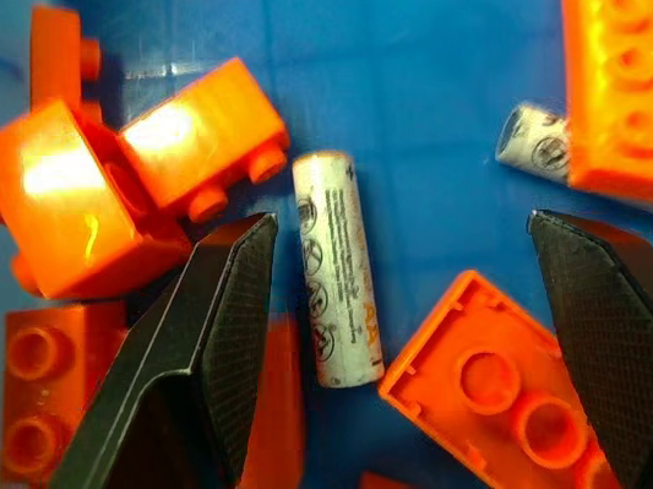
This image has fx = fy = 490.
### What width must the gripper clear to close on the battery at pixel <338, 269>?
1.4 cm

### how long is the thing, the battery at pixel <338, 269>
5.0 cm

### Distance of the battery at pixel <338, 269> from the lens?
10.3 cm

